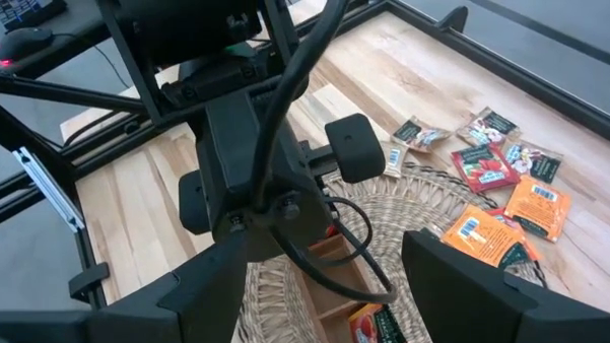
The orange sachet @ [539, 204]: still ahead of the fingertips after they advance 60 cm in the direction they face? no
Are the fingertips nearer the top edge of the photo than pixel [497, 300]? Yes.
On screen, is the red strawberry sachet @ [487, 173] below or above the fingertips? The red strawberry sachet @ [487, 173] appears above the fingertips in the photo.
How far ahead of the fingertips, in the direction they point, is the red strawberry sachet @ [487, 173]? That'd be 34.4 cm.
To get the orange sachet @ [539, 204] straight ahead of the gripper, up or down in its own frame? For pointing at the orange sachet @ [539, 204], the required vertical shift in the tool frame is down.
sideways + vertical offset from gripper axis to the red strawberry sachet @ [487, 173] You'd move 26.3 cm to the right and 9.2 cm down.
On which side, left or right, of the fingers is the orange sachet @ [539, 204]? Right, as far as I can tell.
